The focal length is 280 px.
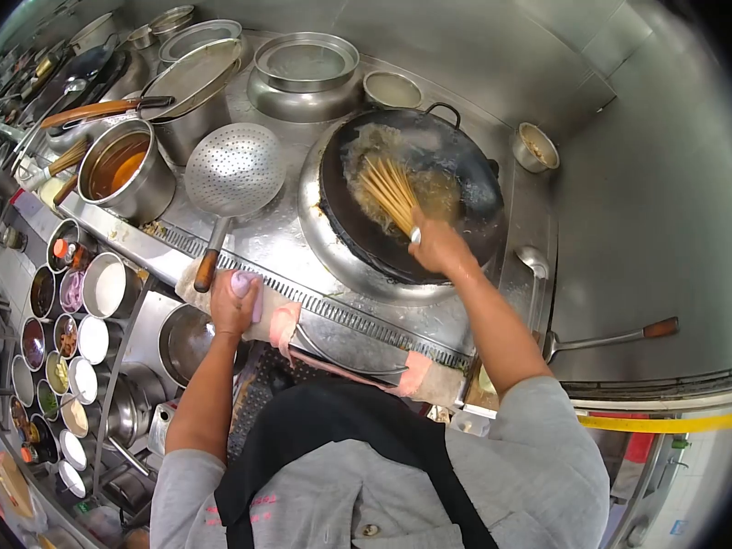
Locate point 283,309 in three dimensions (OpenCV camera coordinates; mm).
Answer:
(-164, 69, 540)

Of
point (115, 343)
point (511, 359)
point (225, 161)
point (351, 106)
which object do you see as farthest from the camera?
point (351, 106)

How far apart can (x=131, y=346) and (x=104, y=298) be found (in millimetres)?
653

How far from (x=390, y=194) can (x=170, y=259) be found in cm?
51.7

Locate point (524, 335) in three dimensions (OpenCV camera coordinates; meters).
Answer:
(0.226, 0.084, 0.346)

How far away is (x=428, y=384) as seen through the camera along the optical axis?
588mm

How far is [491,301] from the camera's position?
0.376 m

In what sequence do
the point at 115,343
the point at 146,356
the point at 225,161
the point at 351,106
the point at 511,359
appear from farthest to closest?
1. the point at 146,356
2. the point at 351,106
3. the point at 225,161
4. the point at 115,343
5. the point at 511,359

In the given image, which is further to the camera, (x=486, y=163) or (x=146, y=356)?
(x=146, y=356)

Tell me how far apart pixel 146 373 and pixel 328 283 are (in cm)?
94.8

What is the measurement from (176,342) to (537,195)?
4.155 feet

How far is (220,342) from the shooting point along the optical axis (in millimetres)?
443

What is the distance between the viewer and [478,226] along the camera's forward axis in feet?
2.126

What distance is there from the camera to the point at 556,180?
2.585 ft

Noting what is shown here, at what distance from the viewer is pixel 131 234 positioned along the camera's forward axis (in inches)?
19.94

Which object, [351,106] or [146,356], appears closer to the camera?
[351,106]

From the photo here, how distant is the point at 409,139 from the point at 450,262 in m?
0.420

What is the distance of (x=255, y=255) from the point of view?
0.625 meters

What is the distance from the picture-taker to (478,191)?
66.6 cm

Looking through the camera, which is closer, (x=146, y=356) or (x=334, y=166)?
(x=334, y=166)

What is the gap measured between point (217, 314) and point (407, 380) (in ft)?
1.367

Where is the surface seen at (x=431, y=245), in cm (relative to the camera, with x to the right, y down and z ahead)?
(10.4, -4.6, 43.7)

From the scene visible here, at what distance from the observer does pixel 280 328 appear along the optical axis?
0.546 meters
